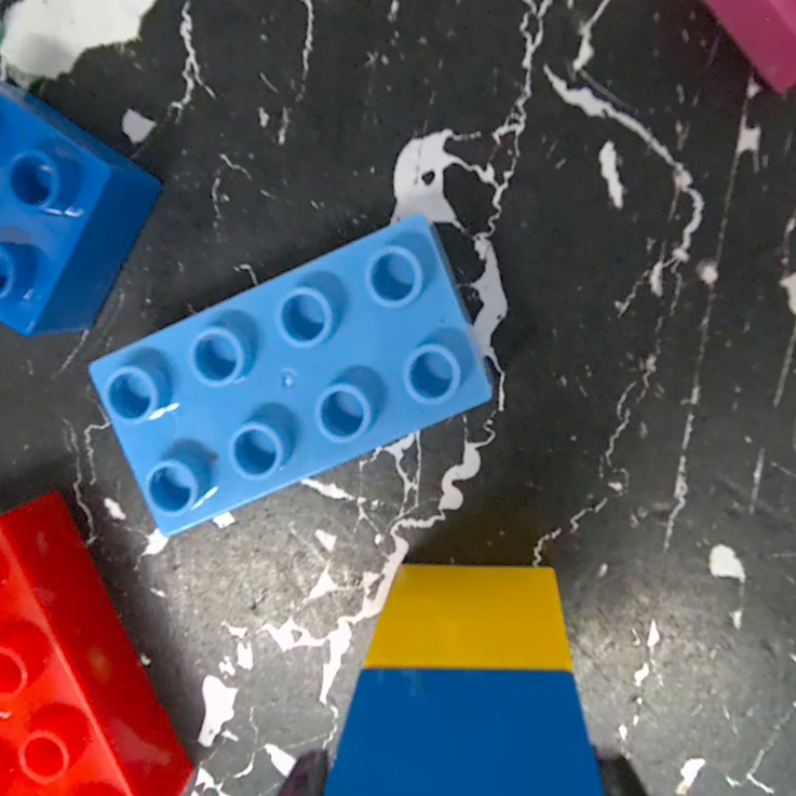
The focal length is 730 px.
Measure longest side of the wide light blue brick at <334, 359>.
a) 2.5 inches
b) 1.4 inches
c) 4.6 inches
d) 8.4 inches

a

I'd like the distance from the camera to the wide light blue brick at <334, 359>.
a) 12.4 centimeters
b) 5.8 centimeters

a

